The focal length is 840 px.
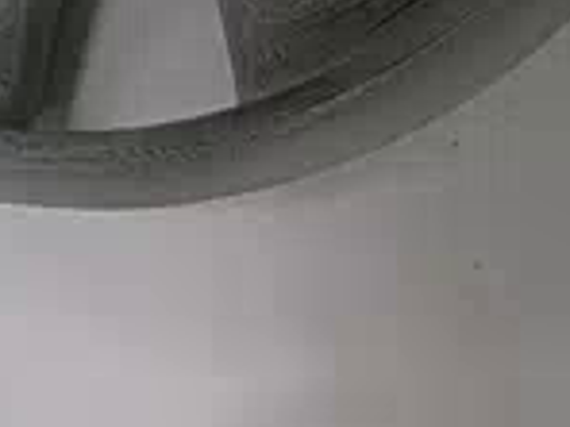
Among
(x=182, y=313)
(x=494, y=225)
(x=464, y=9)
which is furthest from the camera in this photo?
(x=182, y=313)

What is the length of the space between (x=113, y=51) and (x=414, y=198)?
0.083 m

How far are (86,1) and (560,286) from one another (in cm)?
13.6

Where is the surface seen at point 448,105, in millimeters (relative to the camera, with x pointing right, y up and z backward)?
(33, 22, -168)

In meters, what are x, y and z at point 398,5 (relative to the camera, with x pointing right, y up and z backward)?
(0.025, 0.046, -0.180)

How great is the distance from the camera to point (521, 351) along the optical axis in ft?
0.628

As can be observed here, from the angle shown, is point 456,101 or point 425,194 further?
point 425,194

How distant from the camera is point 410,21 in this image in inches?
6.26

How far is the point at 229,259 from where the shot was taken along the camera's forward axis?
8.36 inches

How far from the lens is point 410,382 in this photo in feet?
0.654

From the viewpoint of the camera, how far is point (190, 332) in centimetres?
21.5

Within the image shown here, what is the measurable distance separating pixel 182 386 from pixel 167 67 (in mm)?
78

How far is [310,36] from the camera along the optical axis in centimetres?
18.8

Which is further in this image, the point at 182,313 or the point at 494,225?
the point at 182,313

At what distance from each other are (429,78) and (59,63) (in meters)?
0.105

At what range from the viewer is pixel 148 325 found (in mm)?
219

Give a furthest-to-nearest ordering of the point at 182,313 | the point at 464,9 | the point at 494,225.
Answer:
the point at 182,313 → the point at 494,225 → the point at 464,9

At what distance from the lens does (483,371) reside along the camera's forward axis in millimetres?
194

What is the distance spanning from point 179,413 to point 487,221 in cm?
8.9

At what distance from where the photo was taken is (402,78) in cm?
15.6

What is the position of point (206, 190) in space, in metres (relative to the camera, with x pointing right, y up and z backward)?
(-0.015, 0.005, -0.178)

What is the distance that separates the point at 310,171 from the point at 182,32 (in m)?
0.059

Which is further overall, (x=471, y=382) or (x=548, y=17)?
(x=471, y=382)
